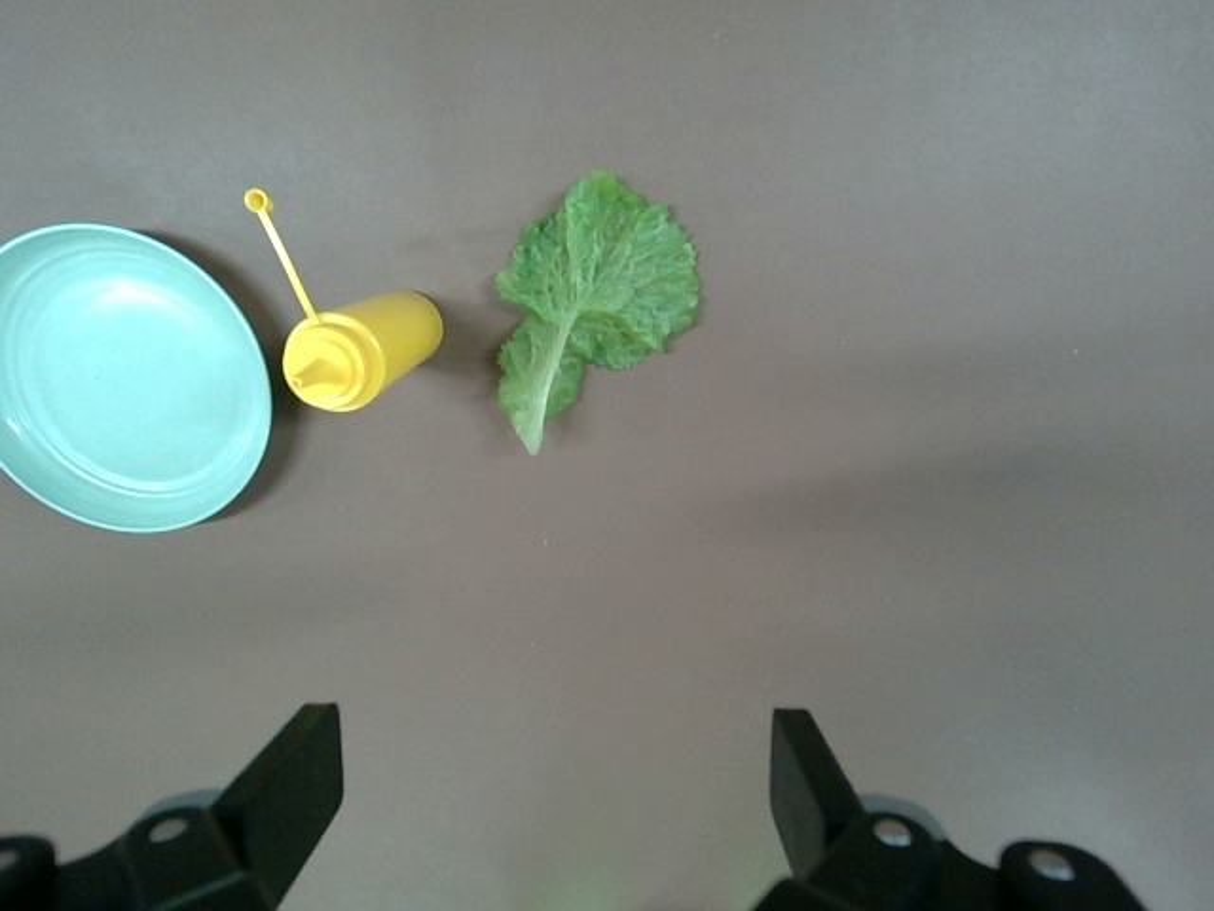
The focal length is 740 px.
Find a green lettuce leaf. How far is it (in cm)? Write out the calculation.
Location: (600, 274)
Endpoints: (499, 362), (676, 222)
Apparent span = √((676 - 499)² + (362 - 222)²) = 226 px
Physical span ≈ 14.0 cm
Distance = focal length · physical span / apparent span = 740 · 14.0 / 226 = 45.8 cm
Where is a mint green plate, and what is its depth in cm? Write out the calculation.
Location: (133, 365)
Endpoints: (135, 234), (135, 530)
Apparent span = 530 - 234 = 296 px
Physical span ≈ 19.4 cm
Distance = focal length · physical span / apparent span = 740 · 19.4 / 296 = 48.5 cm
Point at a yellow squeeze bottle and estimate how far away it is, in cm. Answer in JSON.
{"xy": [348, 352], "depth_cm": 33.5}
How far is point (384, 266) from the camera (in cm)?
46.6
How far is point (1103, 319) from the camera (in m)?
0.475
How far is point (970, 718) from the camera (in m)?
0.564
